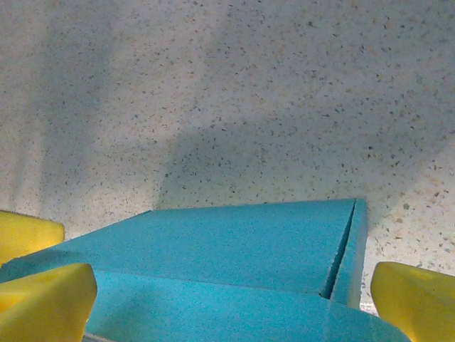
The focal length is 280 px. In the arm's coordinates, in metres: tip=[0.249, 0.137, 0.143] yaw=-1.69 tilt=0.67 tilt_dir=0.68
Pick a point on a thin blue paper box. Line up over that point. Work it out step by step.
Thin blue paper box: at (288, 259)
Spot straight below the gripper: (264, 255)
Error right in the image: about 0.010 m
Error up in the image: about -0.001 m
Image right, in the arm's axes = (cos(yaw), sin(yaw)) = (cos(-1.69), sin(-1.69)) = (-0.119, -0.993)
Image up, in the arm's axes = (-sin(yaw), cos(yaw)) = (0.993, -0.119)
Move = error right * image right + error up * image up = 0.010 * (-0.119, -0.993) + (-0.001) * (0.993, -0.119) = (-0.002, -0.010) m
New position = tip + move = (0.249, 0.137) + (-0.002, -0.010) = (0.247, 0.127) m
Distance to move = sqrt((-0.002)^2 + (-0.010)^2) = 0.010 m
Lined up before moving (within 0.02 m)? 0.010 < 0.02, so yes
